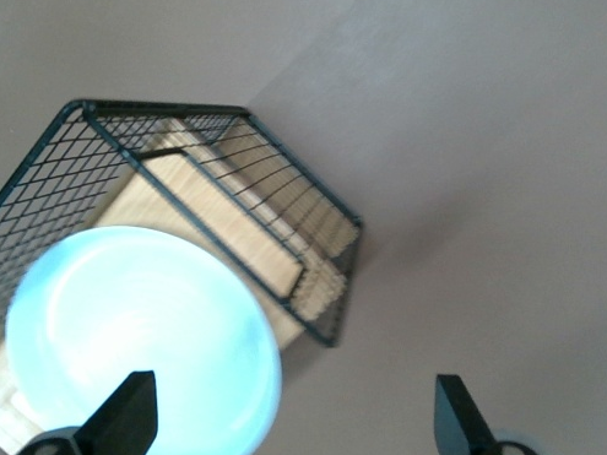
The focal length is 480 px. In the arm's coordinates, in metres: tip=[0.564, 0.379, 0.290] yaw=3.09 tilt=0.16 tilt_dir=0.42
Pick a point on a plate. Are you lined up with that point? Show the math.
Plate: at (139, 355)
Where the gripper would land: (361, 220)
Error right in the picture ≈ -0.130 m
Error up in the picture ≈ -0.055 m
Picture right, in the arm's axes = (cos(yaw), sin(yaw)) = (cos(3.09), sin(3.09)) = (-0.999, 0.052)
Picture up, in the arm's axes = (-sin(yaw), cos(yaw)) = (-0.052, -0.999)
Move = error right · picture right + error up · picture up = -0.130 · (-0.999, 0.052) + (-0.055) · (-0.052, -0.999) = (0.133, 0.048) m
Target = tip + move = (0.564, 0.379) + (0.133, 0.048) = (0.697, 0.427) m
Distance to move = √(0.133² + 0.048²) = 0.141 m
Lined up (within 0.02 m)? 0.141 ≥ 0.02, so no
